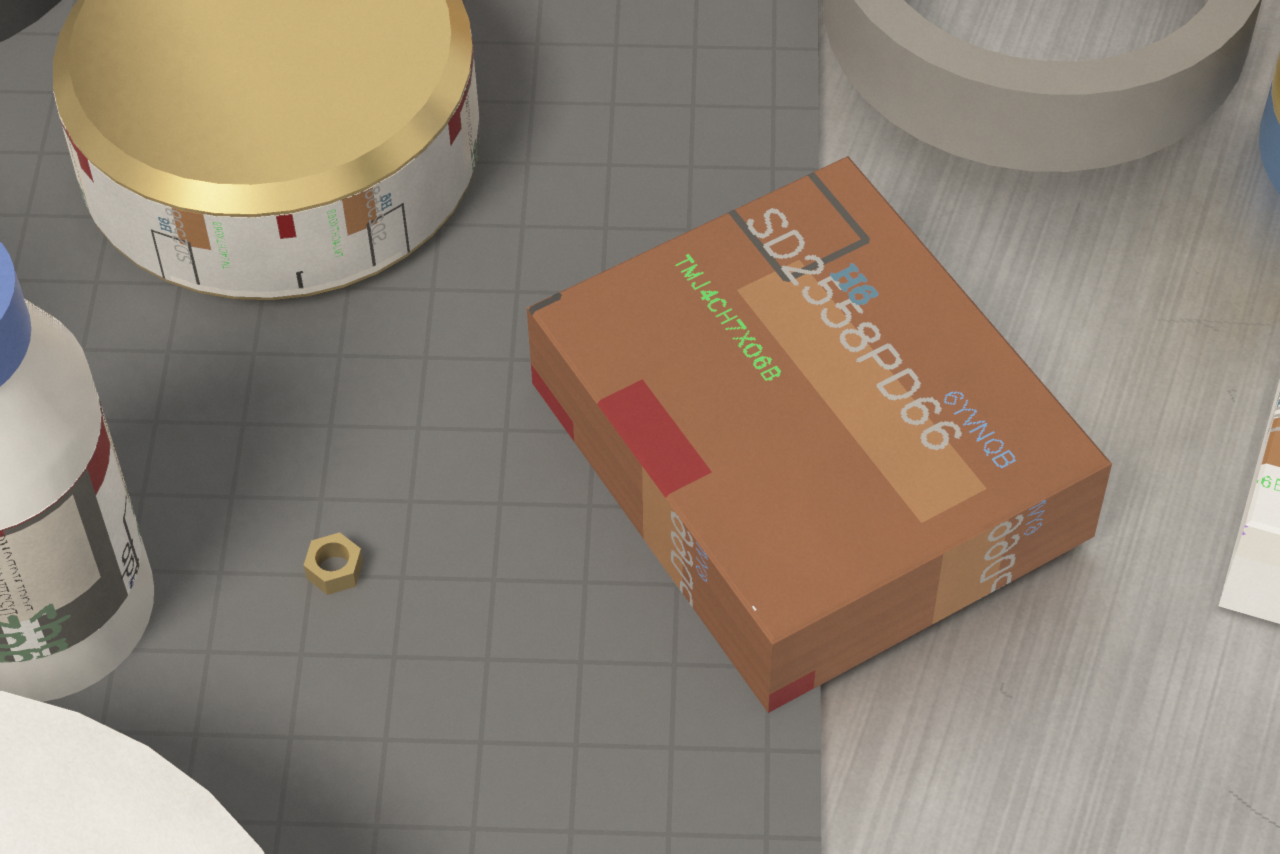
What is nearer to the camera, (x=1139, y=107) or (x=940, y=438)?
(x=940, y=438)

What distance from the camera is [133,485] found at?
50.5 centimetres

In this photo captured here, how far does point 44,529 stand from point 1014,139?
0.729 ft

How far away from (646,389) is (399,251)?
73 millimetres

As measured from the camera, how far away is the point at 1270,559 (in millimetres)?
472

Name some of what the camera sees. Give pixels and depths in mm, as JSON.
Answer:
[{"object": "can", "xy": [268, 135], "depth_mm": 510}, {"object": "box", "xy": [814, 429], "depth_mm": 479}]

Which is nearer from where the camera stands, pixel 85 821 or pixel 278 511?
pixel 85 821

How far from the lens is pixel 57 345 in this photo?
432 millimetres

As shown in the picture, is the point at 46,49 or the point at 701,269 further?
the point at 46,49

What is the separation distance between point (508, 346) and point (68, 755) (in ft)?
0.448

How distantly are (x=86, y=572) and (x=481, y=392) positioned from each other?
0.314ft

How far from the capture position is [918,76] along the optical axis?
0.544 meters

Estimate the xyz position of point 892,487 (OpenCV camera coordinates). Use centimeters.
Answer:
(4.6, 1.1, 47.2)

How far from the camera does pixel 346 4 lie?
0.530 metres

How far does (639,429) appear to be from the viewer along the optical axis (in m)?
0.479

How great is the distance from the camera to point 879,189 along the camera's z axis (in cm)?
55.0

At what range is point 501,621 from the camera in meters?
0.487

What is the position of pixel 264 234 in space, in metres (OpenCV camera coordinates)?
(-0.073, -0.038, 0.509)
